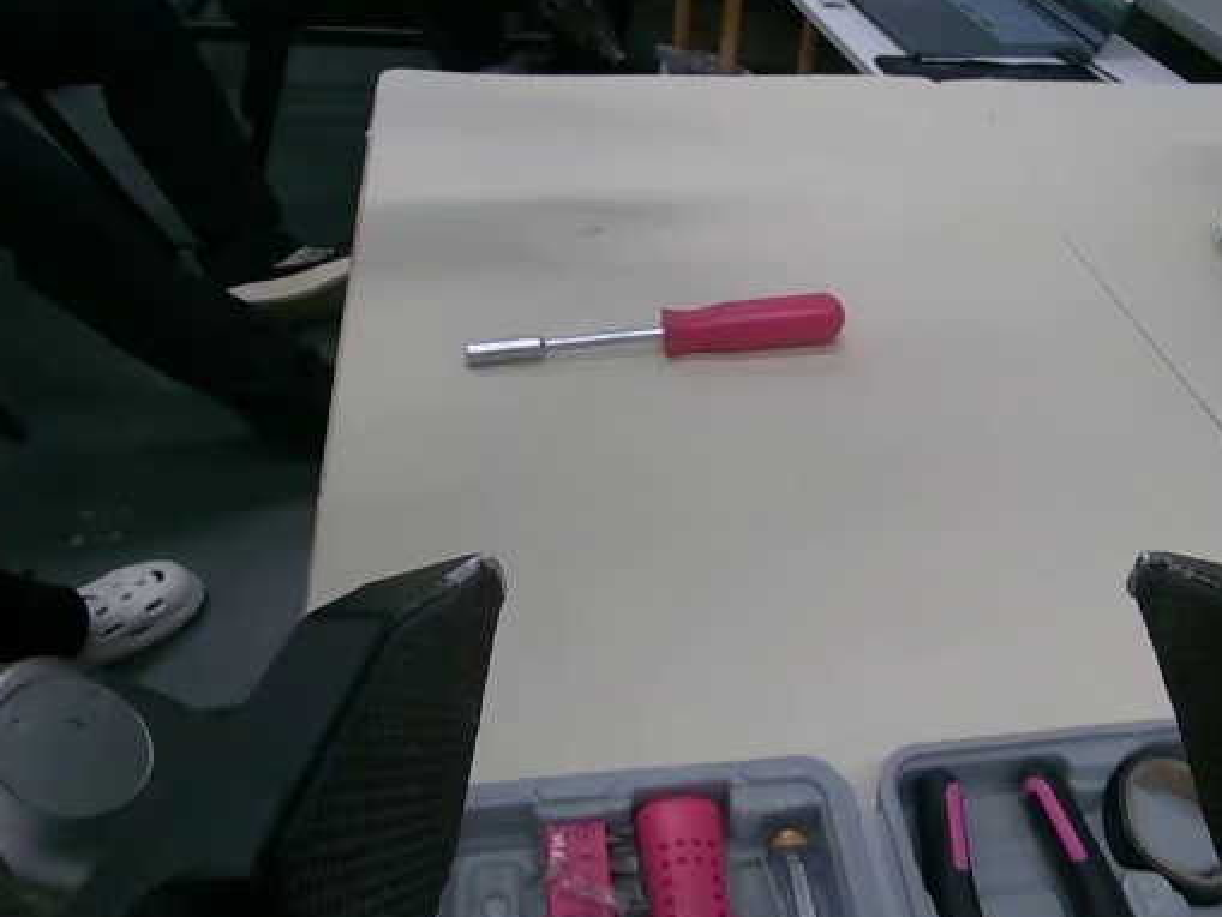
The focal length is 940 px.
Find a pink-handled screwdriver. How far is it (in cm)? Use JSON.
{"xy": [779, 322], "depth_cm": 42.9}
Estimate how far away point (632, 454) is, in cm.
38.1
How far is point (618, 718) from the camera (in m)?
0.296
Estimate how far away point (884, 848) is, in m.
0.254
